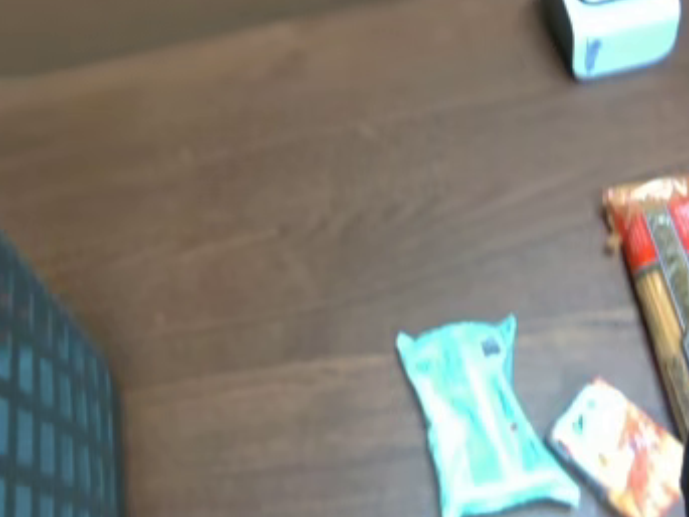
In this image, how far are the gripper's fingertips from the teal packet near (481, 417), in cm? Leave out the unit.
35
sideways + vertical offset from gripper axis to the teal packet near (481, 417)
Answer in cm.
right 10; down 23
